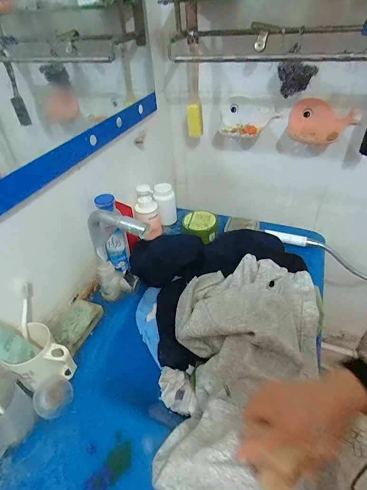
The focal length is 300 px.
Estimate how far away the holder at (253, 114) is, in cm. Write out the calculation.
Edges: (220, 115), (281, 115)
Actual size: about 16.6 cm
Size in the image = 281 - 220 = 61 px
Distance = focal length * actual size / size in the image = 300 * 16.6 / 61 = 81.6 cm
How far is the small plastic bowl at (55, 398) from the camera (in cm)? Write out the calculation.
Edges: (53, 376), (53, 419)
Actual size: about 7.6 cm
Size in the image = 419 - 376 = 43 px
Distance = focal length * actual size / size in the image = 300 * 7.6 / 43 = 53.0 cm
